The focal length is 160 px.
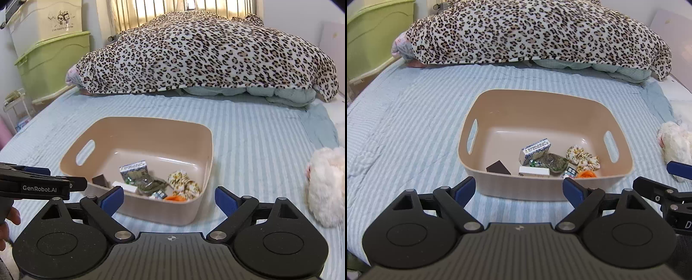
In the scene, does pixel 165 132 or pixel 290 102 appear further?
pixel 290 102

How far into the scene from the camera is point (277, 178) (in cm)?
33.5

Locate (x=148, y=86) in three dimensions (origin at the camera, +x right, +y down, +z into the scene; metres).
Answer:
(-0.114, -0.308, 0.719)

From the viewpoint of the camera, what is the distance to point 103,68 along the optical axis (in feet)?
2.393

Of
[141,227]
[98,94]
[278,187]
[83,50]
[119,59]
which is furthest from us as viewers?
[83,50]

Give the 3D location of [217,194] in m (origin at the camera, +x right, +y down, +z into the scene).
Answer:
(0.039, 0.038, 0.131)

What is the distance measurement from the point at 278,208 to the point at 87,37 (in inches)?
66.58

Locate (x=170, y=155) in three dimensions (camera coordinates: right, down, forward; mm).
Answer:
(-6, 13, 420)

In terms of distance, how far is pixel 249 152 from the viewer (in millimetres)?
419

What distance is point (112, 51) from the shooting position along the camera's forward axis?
0.719m

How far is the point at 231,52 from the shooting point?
524 millimetres

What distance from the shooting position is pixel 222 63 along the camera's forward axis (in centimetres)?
56.1

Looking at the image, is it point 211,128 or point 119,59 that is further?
point 119,59

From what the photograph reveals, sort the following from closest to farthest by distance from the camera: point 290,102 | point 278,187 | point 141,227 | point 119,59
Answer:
point 141,227
point 278,187
point 290,102
point 119,59

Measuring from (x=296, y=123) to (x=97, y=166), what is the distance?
2.394 ft

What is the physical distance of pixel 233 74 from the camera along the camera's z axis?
0.580 m

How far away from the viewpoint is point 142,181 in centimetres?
34.5

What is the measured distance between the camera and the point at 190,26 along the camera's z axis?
573mm

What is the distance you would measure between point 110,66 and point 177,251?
88.6cm

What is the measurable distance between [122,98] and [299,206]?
0.833m

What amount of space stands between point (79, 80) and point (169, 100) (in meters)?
0.634

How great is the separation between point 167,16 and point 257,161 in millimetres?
1488

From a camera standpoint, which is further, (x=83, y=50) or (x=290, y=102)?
(x=83, y=50)
